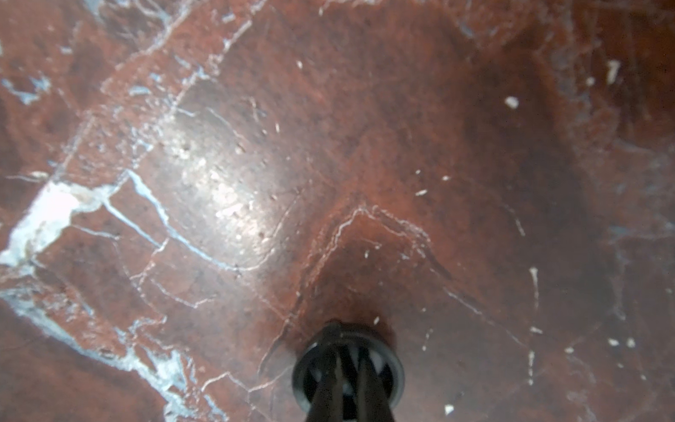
The depth of the black round plug seen at (392, 373) is 9.2 cm.
The black round plug seen at (392, 373) and point (639, 269) are 8.3 cm apart.
Point (130, 178) is at a depth of 8.2 cm.
As the crow flies, point (624, 54) to point (93, 396) is 19.0 cm.
In the real scene, point (371, 87) and point (130, 178) are separated by 7.1 cm, point to point.
